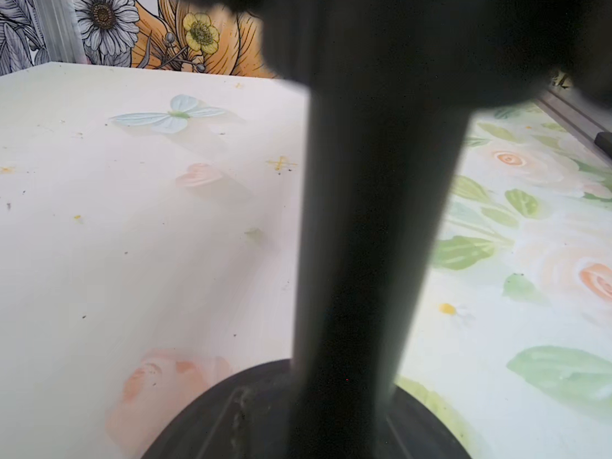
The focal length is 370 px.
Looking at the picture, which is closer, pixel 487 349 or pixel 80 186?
pixel 487 349

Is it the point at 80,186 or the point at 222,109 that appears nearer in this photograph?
the point at 80,186

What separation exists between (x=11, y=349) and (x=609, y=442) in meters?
0.238

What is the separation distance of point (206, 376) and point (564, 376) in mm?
148

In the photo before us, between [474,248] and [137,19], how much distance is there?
61.7cm

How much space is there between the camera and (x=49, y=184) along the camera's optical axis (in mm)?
273

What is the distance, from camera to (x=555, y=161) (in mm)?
330

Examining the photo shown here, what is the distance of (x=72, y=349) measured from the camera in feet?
0.540

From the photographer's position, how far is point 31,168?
293mm

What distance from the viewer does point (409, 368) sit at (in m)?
0.161

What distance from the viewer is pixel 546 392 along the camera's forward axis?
6.08 inches

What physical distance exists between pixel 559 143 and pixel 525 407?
0.306 meters

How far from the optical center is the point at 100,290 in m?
0.192

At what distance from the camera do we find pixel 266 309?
7.30 inches

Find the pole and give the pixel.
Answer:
(366,252)

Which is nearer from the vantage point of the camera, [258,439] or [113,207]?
[258,439]

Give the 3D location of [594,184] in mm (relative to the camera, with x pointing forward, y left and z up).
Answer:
(297, -231, 35)

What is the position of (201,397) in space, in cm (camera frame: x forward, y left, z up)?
(14.7, 4.0, -5.9)
